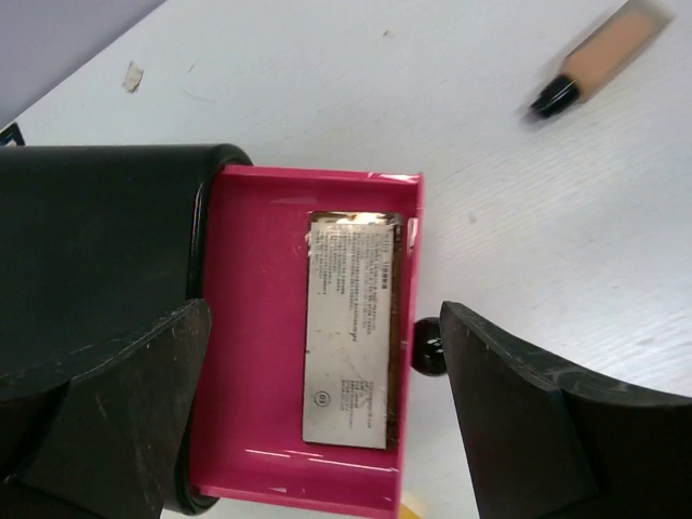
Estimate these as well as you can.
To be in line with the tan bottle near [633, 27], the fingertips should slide 227 millimetres right.
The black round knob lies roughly 101 millimetres from the fingertips.
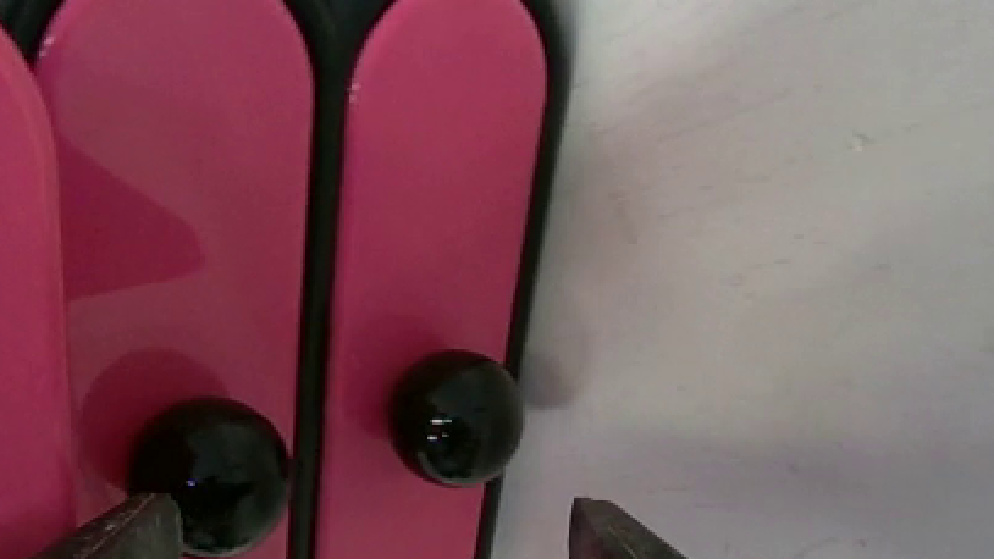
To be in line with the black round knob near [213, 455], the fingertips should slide 30 millimetres left.
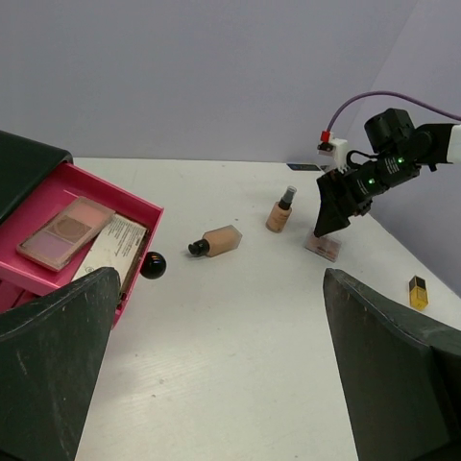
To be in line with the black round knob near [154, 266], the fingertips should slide 80 millimetres left.
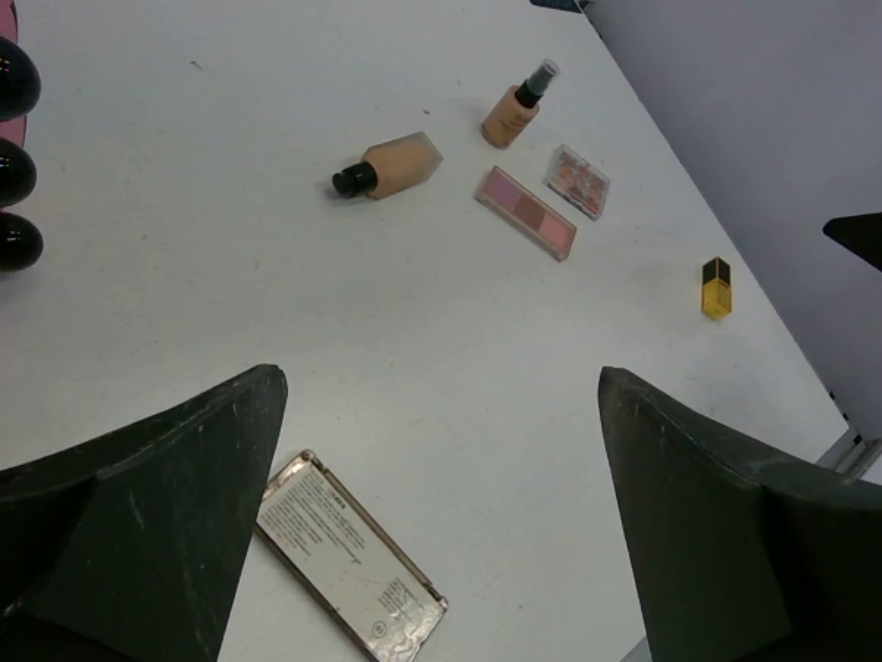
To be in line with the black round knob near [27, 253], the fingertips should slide 218 millimetres left.
